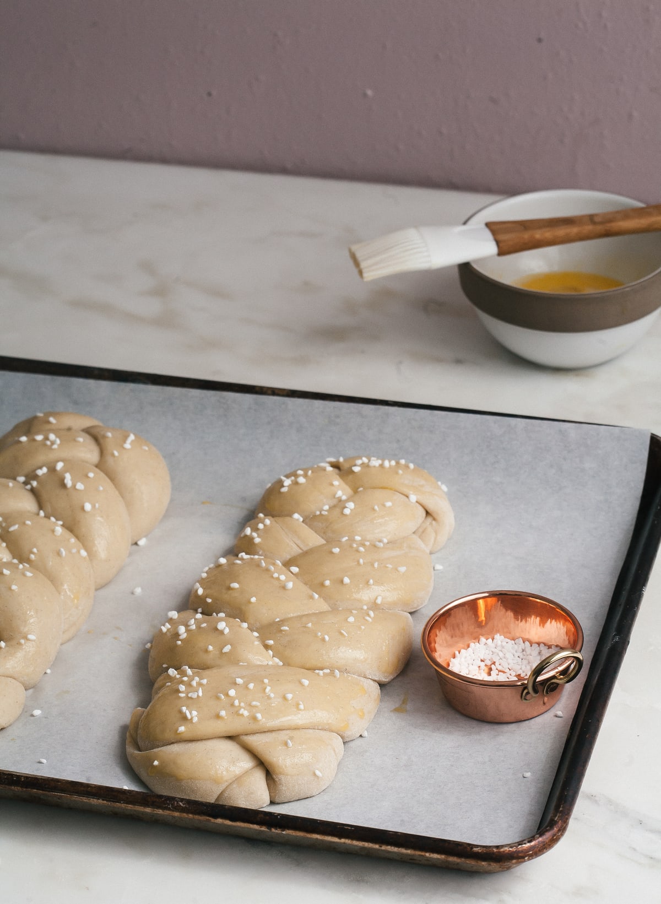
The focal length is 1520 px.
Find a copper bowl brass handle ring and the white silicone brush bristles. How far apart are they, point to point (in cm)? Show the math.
Copper bowl brass handle ring: pixel (554, 679), depth ≈ 78.1 cm
White silicone brush bristles: pixel (391, 254), depth ≈ 99.1 cm
Difference across the image ≈ 25.7 cm
Depth difference = 99.1 - 78.1 = 21.0 cm
Straight-line distance = sqrt(difference across the image^2 + depth difference^2) = sqrt(25.7^2 + 21.0^2) = 33.2 cm
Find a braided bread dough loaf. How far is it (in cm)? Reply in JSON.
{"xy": [292, 637], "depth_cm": 82.5}
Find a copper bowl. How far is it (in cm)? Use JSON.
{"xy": [511, 627], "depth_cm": 84.5}
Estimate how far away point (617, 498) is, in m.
0.941
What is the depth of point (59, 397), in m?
1.057
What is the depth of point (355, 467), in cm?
94.3
